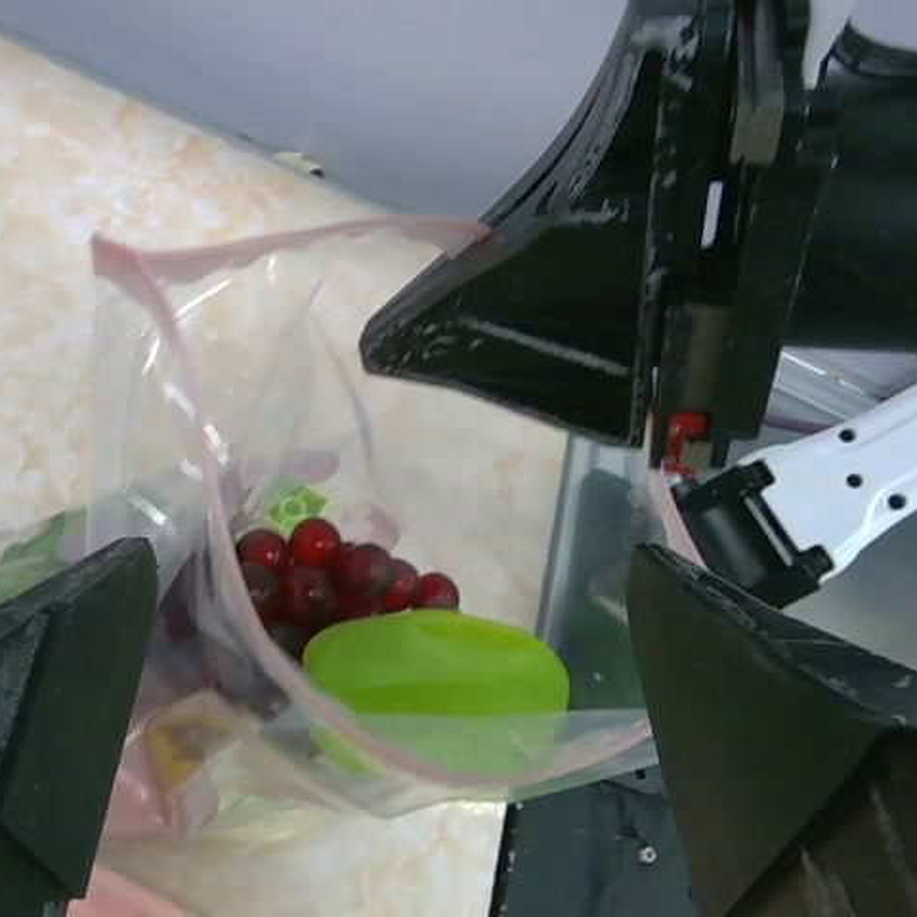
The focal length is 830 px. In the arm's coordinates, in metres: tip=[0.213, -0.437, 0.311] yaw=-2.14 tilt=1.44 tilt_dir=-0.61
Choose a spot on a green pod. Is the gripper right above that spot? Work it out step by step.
Green pod: at (438, 682)
Where the gripper would land: (199, 816)
Gap right in the picture ≈ 0.048 m
Gap up in the picture ≈ 0.013 m
Picture right, in the arm's axes = (cos(yaw), sin(yaw)) = (cos(-2.14), sin(-2.14)) = (-0.539, -0.842)
Picture up, in the arm's axes = (-sin(yaw), cos(yaw)) = (0.842, -0.539)
Move = gap right × picture right + gap up × picture up = 0.048 × (-0.539, -0.842) + 0.013 × (0.842, -0.539) = (-0.015, -0.047) m
Goal = tip + move = (0.213, -0.437) + (-0.015, -0.047) = (0.198, -0.484) m
Length of the move = √((-0.015)² + (-0.047)²) = 0.049 m
Lined up (within 0.02 m)? 0.049 ≥ 0.02, so no
